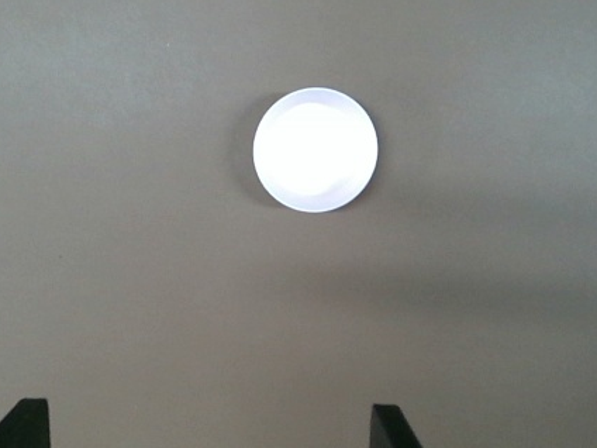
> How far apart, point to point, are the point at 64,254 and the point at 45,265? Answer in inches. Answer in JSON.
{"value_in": 1.0}
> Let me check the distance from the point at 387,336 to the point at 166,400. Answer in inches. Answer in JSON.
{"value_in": 10.3}
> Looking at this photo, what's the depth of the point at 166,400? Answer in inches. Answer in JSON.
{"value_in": 24.2}
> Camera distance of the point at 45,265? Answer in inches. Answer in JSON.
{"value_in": 22.9}
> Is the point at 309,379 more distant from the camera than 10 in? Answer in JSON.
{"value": true}
